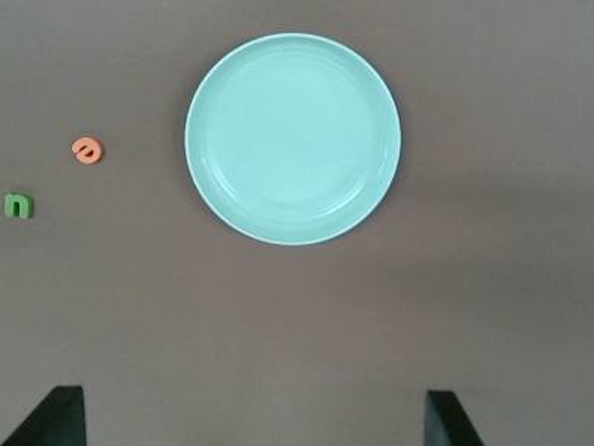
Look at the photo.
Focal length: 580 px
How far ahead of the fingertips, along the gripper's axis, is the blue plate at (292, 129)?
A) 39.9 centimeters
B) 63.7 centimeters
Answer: A
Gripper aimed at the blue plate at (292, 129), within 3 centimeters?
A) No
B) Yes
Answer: A
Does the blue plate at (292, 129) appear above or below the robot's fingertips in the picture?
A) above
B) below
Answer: A
